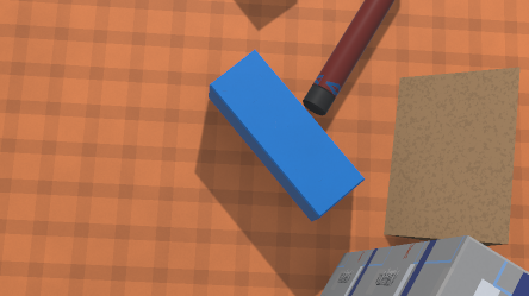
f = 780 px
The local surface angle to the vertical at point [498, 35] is 90°.
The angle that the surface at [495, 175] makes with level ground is 47°.
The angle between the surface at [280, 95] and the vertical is 90°.
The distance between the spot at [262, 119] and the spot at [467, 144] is 0.107 meters.
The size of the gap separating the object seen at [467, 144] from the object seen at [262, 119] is 0.019 meters.
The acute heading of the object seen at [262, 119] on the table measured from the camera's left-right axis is 50°.
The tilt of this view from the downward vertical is 10°.
